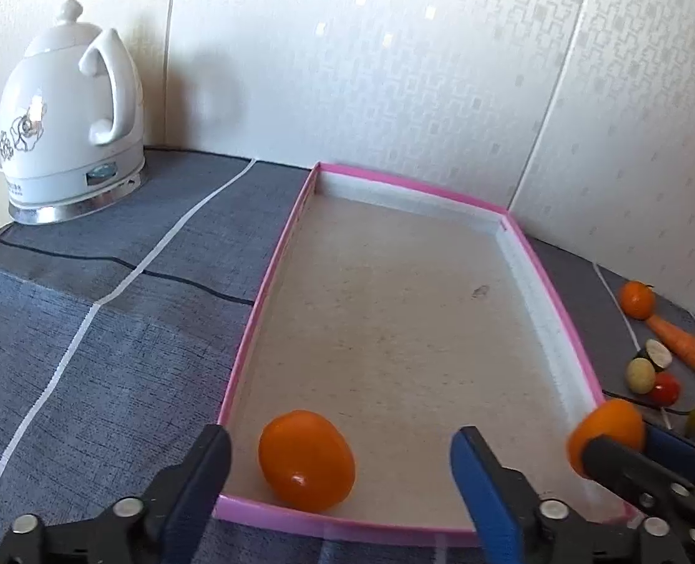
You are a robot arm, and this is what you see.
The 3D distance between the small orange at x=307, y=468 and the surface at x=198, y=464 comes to 0.05 meters.
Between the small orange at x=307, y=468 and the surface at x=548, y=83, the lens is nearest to the small orange at x=307, y=468.
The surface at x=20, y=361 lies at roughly 0.15 meters from the camera.
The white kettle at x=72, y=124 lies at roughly 0.22 meters from the camera.
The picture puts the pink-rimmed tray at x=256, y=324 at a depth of 0.18 meters.
